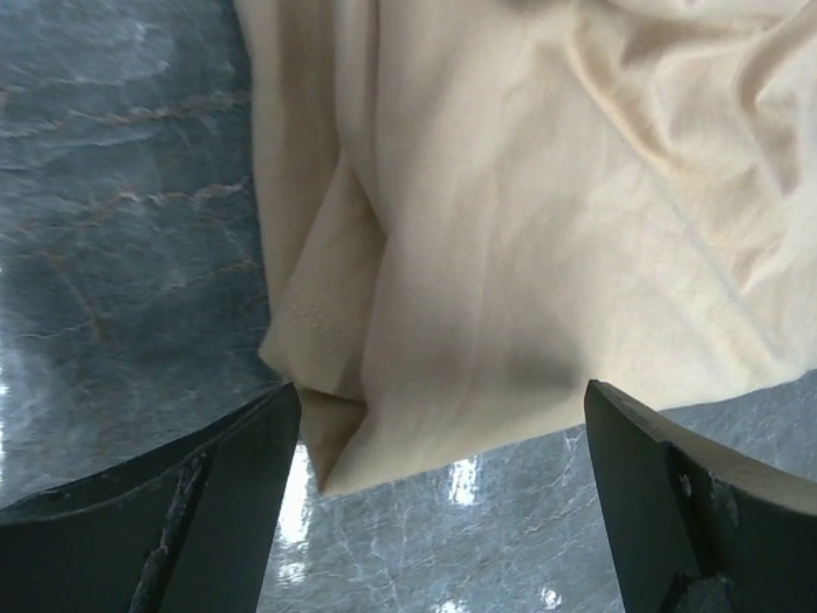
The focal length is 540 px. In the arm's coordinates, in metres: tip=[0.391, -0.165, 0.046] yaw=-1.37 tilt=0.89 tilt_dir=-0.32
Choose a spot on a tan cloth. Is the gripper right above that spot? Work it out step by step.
Tan cloth: at (525, 199)
Spot straight below the gripper: (440, 398)
Error right in the picture: about 0.016 m
Error up in the picture: about 0.053 m
Picture right, in the arm's axes = (cos(yaw), sin(yaw)) = (cos(-1.37), sin(-1.37)) = (0.199, -0.980)
Picture up, in the arm's axes = (-sin(yaw), cos(yaw)) = (0.980, 0.199)
Move = error right * picture right + error up * picture up = 0.016 * (0.199, -0.980) + 0.053 * (0.980, 0.199) = (0.055, -0.005) m
Target = tip + move = (0.391, -0.165) + (0.055, -0.005) = (0.446, -0.170) m
Length of the move = sqrt(0.055^2 + (-0.005)^2) = 0.055 m
Lined up (within 0.02 m)? 0.055 >= 0.02, so no
